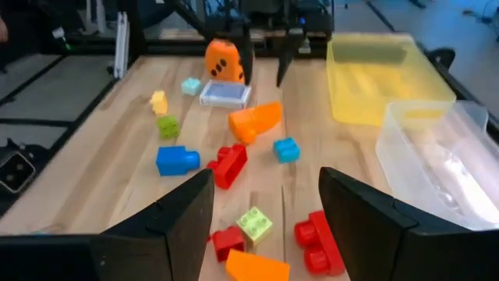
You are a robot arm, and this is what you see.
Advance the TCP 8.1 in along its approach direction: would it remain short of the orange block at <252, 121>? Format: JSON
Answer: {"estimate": true}
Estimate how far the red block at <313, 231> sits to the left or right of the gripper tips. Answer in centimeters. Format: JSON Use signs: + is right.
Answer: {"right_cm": 6.2}
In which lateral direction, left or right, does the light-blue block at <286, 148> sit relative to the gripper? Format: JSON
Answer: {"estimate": "right"}
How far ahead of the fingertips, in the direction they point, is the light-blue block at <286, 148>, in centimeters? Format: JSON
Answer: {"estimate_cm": 26.2}
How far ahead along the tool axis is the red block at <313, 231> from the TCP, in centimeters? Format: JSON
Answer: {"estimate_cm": 13.3}
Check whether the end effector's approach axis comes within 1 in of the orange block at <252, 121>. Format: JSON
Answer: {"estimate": false}
